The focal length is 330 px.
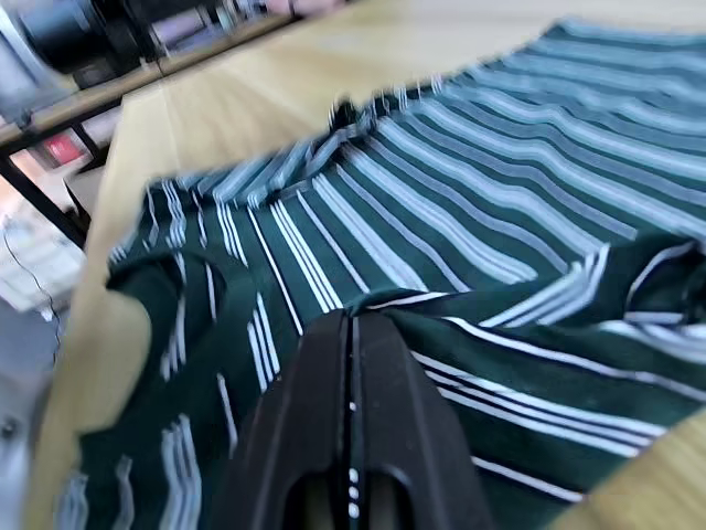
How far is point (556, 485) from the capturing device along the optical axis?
9.0 centimetres

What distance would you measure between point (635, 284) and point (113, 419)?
0.716 ft

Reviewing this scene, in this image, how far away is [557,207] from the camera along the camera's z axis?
0.163 metres

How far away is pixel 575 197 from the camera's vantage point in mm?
164

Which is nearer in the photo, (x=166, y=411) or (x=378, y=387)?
(x=378, y=387)

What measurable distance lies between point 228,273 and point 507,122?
0.206m

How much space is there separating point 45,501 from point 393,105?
337 mm

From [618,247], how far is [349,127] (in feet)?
0.737

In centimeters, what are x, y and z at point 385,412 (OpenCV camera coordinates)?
(0.6, 2.4, 6.3)

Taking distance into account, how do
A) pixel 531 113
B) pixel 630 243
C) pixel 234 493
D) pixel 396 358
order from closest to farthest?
pixel 234 493
pixel 396 358
pixel 630 243
pixel 531 113

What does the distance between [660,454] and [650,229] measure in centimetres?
9.7

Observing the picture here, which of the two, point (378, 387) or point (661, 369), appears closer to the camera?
point (378, 387)

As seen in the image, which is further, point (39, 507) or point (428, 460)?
point (39, 507)

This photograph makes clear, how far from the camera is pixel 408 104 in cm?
29.1

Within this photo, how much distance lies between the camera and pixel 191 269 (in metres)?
0.201

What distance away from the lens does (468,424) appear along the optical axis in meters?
0.098

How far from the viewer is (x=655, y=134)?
0.175m

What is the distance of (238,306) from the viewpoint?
17.3 cm

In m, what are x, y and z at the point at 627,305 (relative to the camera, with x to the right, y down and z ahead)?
(0.089, 0.006, 0.108)

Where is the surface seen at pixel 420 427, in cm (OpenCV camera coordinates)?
(1.2, 2.6, 6.1)

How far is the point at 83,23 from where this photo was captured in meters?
0.209

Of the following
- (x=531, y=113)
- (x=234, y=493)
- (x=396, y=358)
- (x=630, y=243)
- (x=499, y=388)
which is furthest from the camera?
(x=531, y=113)
